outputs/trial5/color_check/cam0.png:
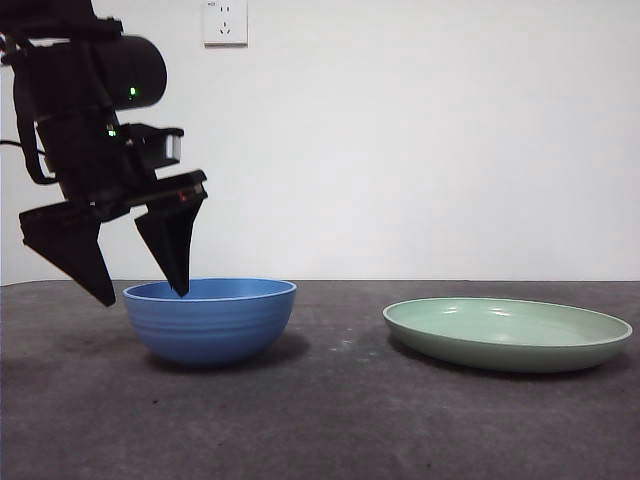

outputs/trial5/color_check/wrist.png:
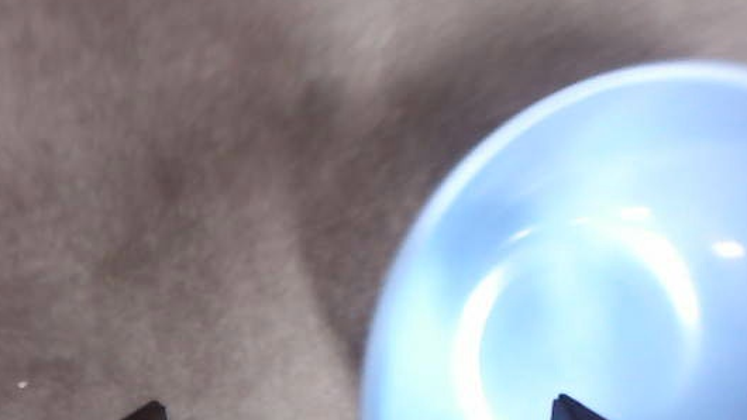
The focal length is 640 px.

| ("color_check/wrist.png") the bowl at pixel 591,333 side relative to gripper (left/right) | right |
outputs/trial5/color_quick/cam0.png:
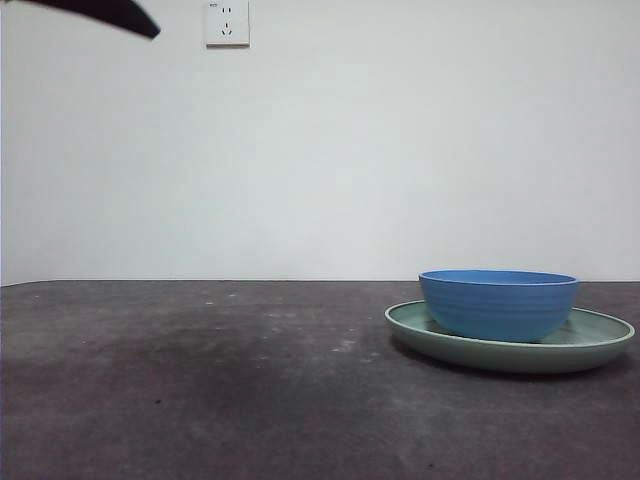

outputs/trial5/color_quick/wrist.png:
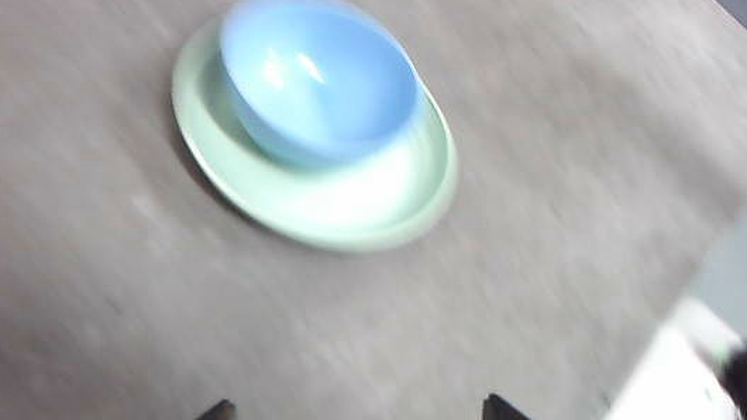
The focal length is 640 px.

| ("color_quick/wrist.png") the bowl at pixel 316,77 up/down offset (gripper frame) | up: 34 mm |
